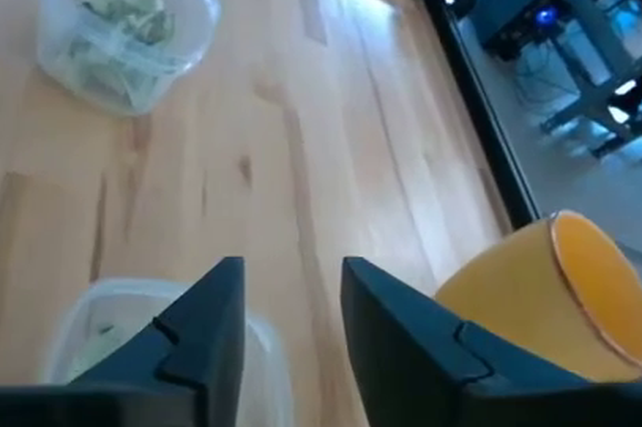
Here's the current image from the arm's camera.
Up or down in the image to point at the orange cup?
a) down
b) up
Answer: a) down
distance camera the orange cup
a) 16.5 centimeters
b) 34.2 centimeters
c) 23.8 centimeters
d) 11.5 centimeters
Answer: c) 23.8 centimeters
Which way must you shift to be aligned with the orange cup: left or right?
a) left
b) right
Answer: b) right
